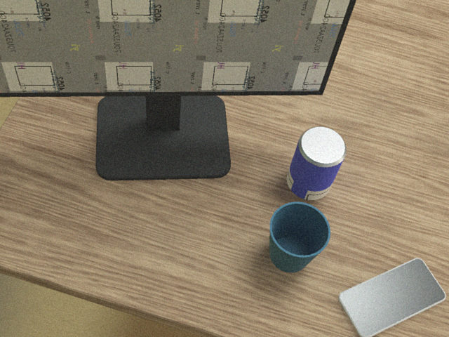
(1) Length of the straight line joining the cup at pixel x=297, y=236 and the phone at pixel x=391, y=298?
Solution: 17 cm
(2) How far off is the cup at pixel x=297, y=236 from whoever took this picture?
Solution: 96 cm
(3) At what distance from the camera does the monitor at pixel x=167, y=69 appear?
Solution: 90 cm
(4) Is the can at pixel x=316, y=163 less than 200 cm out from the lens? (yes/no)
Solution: yes
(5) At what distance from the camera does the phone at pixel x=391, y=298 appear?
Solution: 92 cm
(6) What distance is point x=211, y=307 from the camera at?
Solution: 90 cm
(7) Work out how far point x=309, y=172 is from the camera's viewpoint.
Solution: 94 cm
